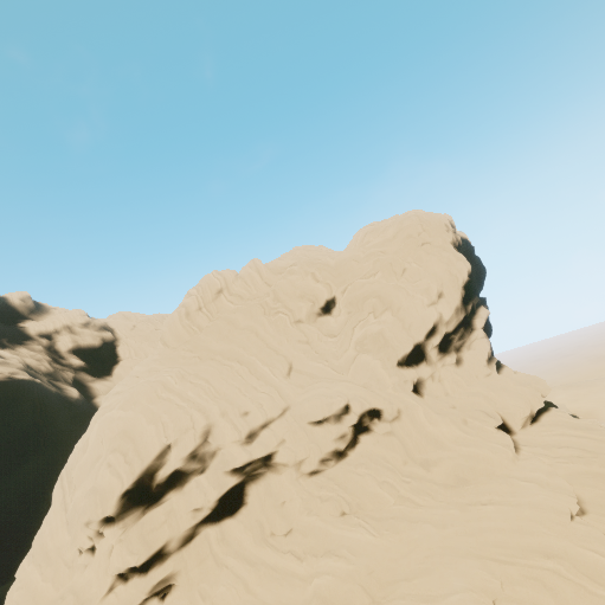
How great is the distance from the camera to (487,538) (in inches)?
885

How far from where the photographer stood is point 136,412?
1158 inches

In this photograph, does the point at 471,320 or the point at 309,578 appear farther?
the point at 471,320

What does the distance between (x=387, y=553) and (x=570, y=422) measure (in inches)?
637

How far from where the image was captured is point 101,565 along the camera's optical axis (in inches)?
1078

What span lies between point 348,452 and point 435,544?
27.2 ft

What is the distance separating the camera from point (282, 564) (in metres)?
26.2

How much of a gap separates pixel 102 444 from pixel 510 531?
28.4 meters

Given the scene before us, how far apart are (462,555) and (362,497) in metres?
6.89

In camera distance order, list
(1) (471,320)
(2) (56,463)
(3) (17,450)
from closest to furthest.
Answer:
(1) (471,320) < (3) (17,450) < (2) (56,463)

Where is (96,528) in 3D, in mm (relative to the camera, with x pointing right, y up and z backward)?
(-15226, -16629, -27639)

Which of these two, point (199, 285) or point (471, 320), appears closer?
point (471, 320)

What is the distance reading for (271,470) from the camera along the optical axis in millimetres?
29019

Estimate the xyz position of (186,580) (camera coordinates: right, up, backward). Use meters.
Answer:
(-8.10, -19.20, -26.54)

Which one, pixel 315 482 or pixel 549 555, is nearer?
pixel 549 555

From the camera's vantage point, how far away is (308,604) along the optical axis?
2324 cm

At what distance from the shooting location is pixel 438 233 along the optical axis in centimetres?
3712

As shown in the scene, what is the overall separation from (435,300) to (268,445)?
18.1m

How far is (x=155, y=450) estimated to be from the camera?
2783 cm

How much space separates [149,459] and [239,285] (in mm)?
21566

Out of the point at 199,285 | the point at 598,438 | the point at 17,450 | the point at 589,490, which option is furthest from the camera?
the point at 17,450

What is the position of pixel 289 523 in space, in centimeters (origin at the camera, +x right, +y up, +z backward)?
(-102, -1570, -2763)

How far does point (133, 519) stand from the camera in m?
27.3
